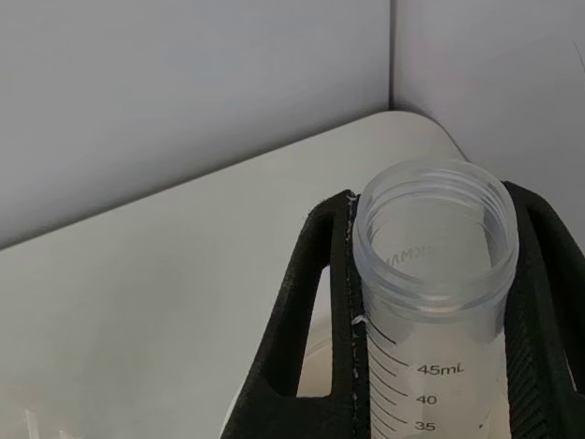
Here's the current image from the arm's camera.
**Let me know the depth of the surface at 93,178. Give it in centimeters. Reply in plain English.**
In this image, the depth of the surface at 93,178 is roughly 29.8 cm.

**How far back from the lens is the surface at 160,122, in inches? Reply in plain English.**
In camera coordinates, the surface at 160,122 has a depth of 11.3 in.

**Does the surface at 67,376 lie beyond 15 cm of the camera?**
Yep.

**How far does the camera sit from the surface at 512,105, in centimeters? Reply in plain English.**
From the viewpoint of this photo, the surface at 512,105 is 22.2 cm away.

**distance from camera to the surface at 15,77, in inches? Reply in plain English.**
The range from the camera to the surface at 15,77 is 9.7 in.

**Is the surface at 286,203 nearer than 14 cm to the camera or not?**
Nope.

